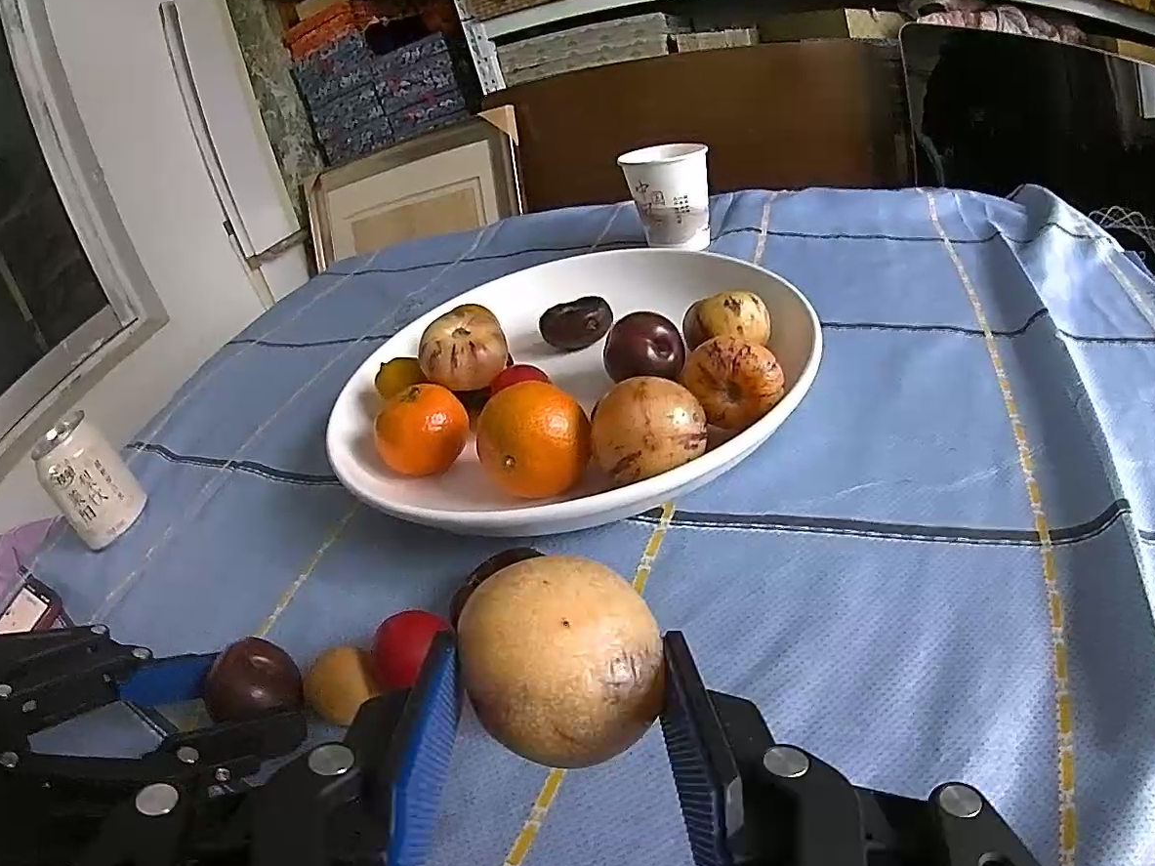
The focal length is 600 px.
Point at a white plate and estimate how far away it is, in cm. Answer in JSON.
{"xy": [663, 281], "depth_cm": 36.6}
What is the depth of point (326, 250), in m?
1.47
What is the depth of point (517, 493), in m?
0.24
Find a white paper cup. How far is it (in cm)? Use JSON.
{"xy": [668, 176], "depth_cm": 40.8}
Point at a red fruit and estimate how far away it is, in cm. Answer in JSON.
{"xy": [402, 639], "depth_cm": 19.0}
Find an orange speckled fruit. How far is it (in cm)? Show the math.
Pixel: (533, 432)
Edges: (476, 439), (589, 439)
Span in the image = 589 - 476 = 113 px
True span ≈ 4.5 cm
Depth = focal length × true span / span in the image = 600 × 4.5 / 113 = 23.9 cm
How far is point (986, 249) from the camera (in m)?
0.35
